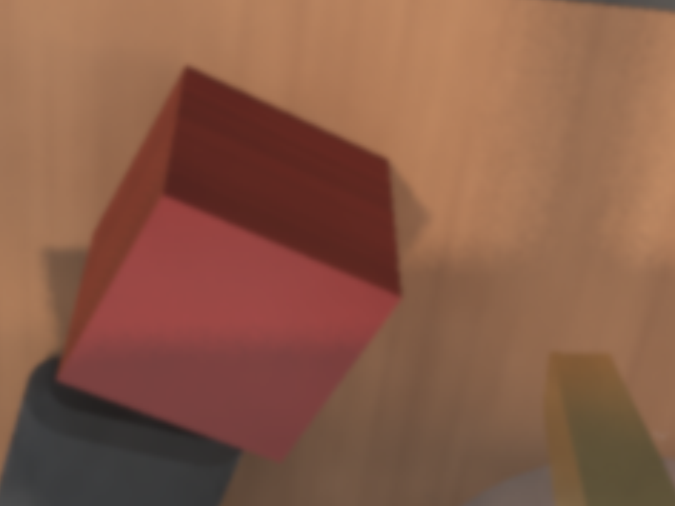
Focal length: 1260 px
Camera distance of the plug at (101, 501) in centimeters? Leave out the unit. 17.6
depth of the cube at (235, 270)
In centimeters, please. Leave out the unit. 13.7
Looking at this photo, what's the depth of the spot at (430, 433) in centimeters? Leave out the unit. 19.2
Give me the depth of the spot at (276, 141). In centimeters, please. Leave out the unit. 15.1
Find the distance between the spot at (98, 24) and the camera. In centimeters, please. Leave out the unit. 15.1
